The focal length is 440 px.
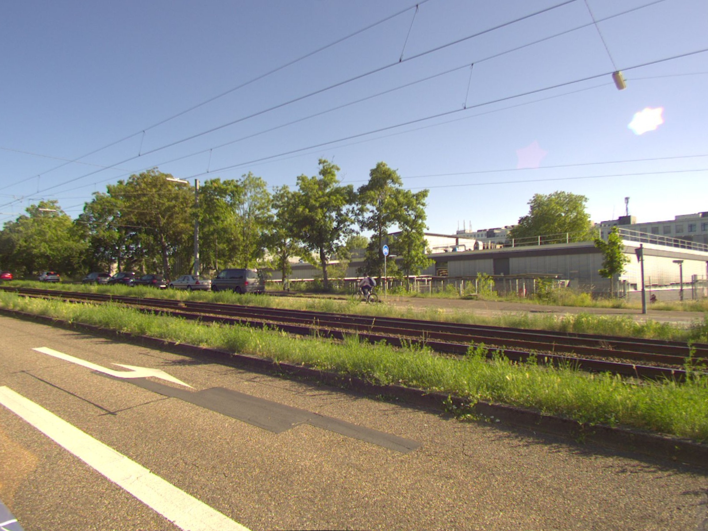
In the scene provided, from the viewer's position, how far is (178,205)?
47.1 metres

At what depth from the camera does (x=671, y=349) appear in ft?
31.2

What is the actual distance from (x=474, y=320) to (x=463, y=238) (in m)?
63.7

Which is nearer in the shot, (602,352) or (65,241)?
(602,352)

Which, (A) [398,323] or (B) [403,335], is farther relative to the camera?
(A) [398,323]

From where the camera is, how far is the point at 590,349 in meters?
9.01

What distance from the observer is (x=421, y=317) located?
14.2 m

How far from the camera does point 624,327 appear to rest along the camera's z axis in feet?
36.6

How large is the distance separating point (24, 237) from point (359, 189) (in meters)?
61.8

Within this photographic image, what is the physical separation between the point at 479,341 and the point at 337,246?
24554 millimetres

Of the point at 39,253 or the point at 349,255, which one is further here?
the point at 39,253

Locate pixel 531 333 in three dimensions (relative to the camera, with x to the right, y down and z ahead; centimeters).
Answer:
(457, 170, 1179)

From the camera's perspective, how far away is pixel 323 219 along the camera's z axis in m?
32.2

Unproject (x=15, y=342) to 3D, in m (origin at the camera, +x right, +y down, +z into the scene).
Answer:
(-7.22, 1.61, 8.95)

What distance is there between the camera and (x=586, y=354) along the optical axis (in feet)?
29.3

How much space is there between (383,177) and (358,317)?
21.2 meters

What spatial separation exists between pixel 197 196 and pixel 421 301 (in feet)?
96.1

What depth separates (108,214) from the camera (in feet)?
175

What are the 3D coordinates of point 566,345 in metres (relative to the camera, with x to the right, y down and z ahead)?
(4.77, 1.76, 10.34)

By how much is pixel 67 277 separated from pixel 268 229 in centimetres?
5041

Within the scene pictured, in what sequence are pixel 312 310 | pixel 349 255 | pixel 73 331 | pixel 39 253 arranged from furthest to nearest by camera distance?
1. pixel 39 253
2. pixel 349 255
3. pixel 312 310
4. pixel 73 331

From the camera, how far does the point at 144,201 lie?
44.2 metres

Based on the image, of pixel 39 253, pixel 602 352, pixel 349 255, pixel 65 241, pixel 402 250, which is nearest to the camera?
pixel 602 352
